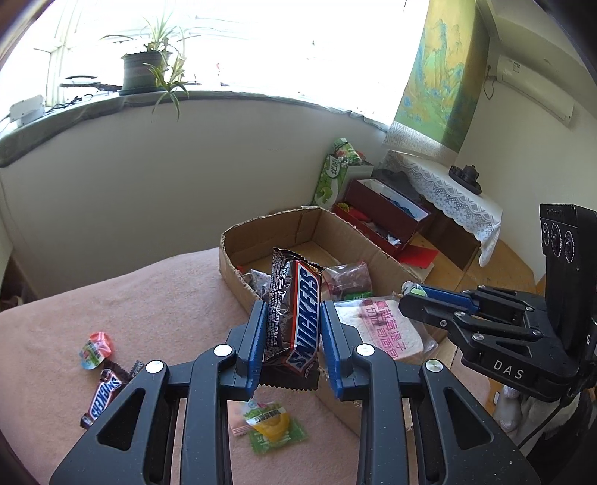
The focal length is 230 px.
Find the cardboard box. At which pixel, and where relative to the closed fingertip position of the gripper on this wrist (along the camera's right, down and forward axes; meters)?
(268, 227), offset (-0.033, -0.060, 0.159)

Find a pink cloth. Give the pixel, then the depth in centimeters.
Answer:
(131, 306), 20.6 centimeters

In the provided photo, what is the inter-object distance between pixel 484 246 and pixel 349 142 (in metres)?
0.769

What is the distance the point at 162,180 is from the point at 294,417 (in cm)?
62.6

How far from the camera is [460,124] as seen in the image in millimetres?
1351

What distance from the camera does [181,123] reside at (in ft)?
1.578

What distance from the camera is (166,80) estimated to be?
0.310 metres

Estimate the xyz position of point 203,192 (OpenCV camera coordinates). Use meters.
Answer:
(-0.281, -0.170, 0.656)

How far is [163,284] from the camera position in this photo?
0.788 feet

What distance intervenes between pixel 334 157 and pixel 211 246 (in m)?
0.578

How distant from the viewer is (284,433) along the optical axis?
146 millimetres

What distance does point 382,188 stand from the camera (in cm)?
87.3

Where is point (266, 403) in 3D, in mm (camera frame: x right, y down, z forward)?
(-24, 139, 170)

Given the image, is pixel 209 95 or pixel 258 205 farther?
pixel 258 205

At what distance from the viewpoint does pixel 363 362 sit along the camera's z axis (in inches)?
2.86

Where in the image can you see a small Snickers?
(102, 395)

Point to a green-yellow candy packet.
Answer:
(270, 426)

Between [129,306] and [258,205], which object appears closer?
[129,306]

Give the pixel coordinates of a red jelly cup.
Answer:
[94, 349]

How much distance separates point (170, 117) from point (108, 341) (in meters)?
0.529

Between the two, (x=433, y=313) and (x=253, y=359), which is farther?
(x=433, y=313)

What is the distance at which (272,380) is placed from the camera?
99mm
